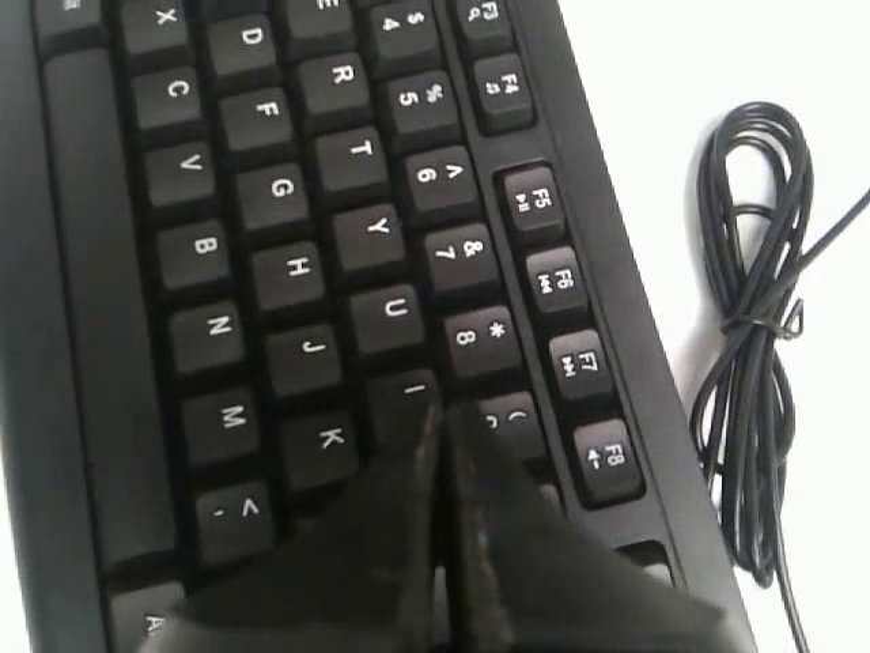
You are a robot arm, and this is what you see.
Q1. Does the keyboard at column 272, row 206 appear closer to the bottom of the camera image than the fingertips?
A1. No.

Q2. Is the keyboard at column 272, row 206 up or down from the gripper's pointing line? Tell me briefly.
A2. It's up.

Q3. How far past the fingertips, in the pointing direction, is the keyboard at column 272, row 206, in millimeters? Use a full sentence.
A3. Along where the gripper points, the separation between its tips and the keyboard at column 272, row 206 is 45 mm.

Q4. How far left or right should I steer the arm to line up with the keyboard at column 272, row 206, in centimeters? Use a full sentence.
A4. The left-right offset of the keyboard at column 272, row 206 with respect to the end effector is 3.7 cm to the left.

